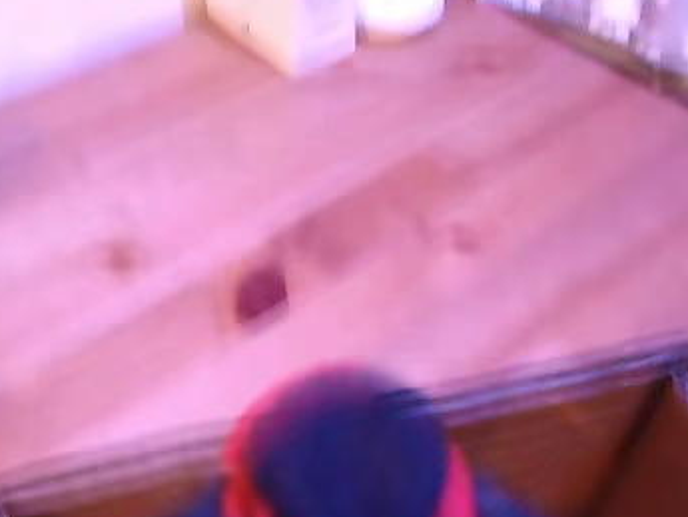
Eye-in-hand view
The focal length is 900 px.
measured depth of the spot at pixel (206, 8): 23.3 inches
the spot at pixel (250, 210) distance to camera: 18.4 inches
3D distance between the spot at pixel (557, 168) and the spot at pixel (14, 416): 12.5 inches
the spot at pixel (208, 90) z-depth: 21.3 inches
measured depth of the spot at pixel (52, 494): 6.3 inches
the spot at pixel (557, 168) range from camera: 20.2 inches
